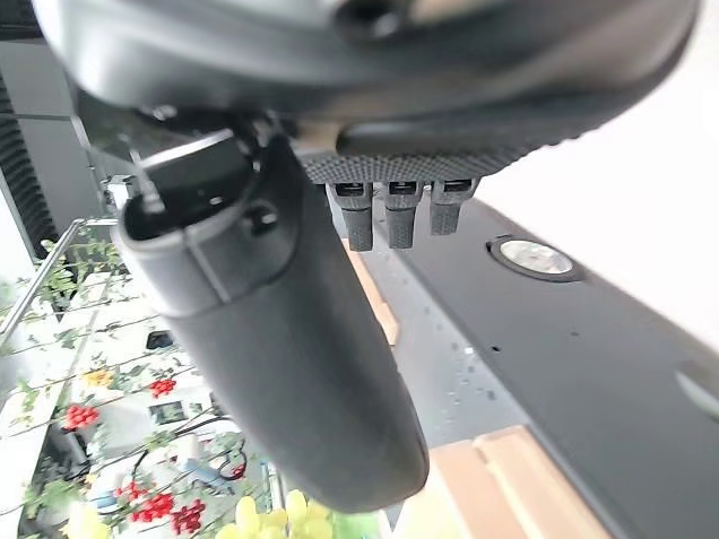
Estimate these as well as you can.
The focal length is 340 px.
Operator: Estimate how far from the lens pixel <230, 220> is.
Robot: about 5.2 centimeters
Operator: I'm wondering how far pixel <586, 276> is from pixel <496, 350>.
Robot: about 33.1 centimeters
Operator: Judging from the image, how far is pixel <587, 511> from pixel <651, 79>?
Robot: about 42.5 centimeters
